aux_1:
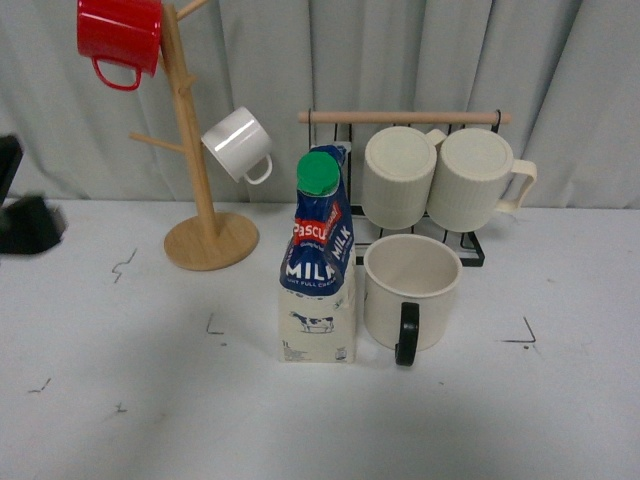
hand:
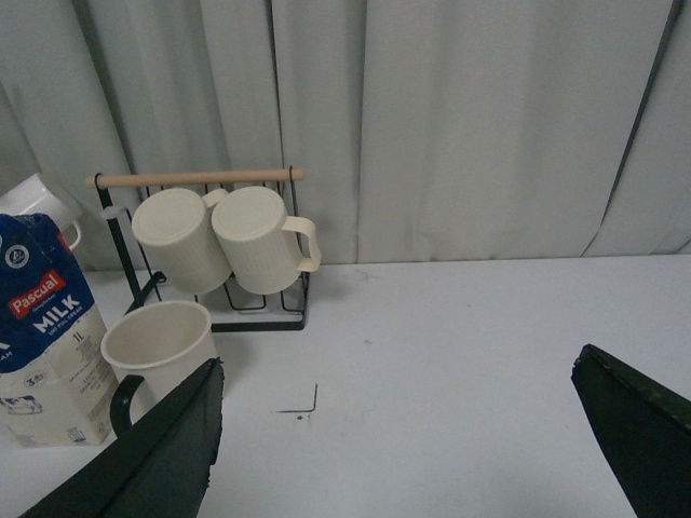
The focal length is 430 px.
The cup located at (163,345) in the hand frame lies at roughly 44.1 centimeters from the camera.
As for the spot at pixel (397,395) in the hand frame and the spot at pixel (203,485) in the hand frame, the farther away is the spot at pixel (397,395) in the hand frame.
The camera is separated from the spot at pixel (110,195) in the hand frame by 52.5 centimeters.
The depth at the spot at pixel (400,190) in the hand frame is 56.6 centimeters.
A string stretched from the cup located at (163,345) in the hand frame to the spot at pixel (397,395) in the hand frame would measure 24.5 centimeters.
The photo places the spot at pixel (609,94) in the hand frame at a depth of 49.2 centimeters.
